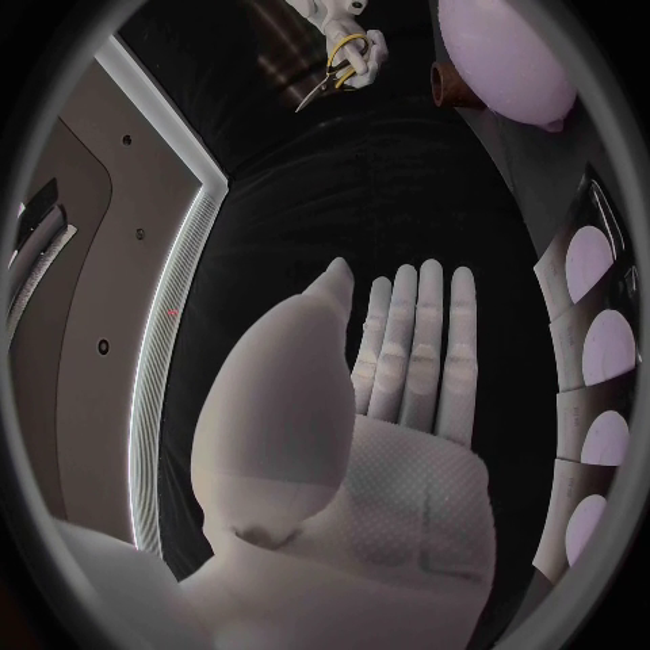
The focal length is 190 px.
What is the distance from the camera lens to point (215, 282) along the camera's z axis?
3.359 ft

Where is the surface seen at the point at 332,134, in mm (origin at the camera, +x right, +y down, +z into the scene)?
(37, -1054, 1016)

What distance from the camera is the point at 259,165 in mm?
1247

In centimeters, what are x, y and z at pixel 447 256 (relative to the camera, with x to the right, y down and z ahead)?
(41.7, -18.8, 53.9)

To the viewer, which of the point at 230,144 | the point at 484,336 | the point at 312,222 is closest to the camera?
the point at 484,336

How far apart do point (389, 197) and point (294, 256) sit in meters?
0.477

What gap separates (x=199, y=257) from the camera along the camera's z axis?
123.0 cm

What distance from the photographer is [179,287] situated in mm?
1091

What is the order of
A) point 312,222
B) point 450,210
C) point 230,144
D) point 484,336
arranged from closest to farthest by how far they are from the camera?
point 484,336 → point 450,210 → point 312,222 → point 230,144

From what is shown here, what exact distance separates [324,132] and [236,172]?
2.832 feet

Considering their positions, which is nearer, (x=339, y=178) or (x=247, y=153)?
(x=339, y=178)

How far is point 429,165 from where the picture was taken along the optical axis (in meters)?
0.664

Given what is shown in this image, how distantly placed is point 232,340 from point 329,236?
0.601 meters

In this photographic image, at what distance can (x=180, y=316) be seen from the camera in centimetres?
110.9

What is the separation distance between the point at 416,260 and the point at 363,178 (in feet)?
1.546

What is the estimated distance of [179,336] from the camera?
1052 millimetres

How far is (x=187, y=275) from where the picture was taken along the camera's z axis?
3.763 ft

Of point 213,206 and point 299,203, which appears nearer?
point 299,203

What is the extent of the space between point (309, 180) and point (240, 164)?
862 millimetres

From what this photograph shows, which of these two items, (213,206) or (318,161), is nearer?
(318,161)

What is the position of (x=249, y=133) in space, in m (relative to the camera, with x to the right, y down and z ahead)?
(-0.596, -1.180, 1.050)

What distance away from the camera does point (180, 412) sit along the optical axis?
83.8cm

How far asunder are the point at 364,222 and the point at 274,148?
1.084 meters
